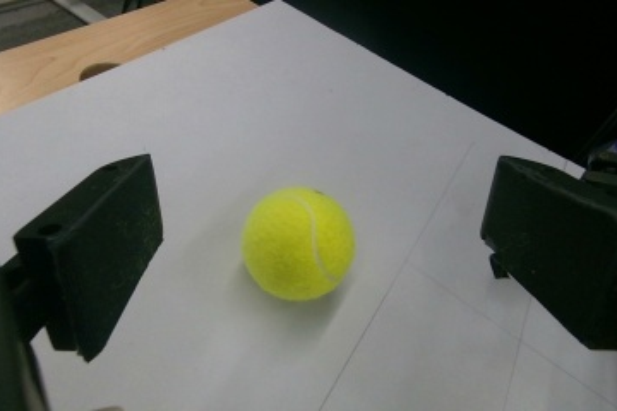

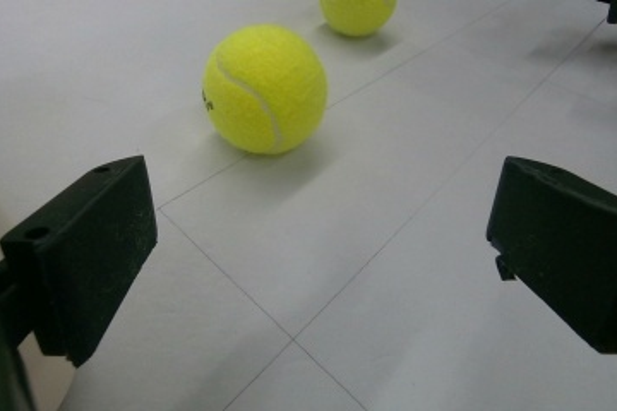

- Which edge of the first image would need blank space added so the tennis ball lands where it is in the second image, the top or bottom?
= bottom
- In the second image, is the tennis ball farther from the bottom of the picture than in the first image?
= yes
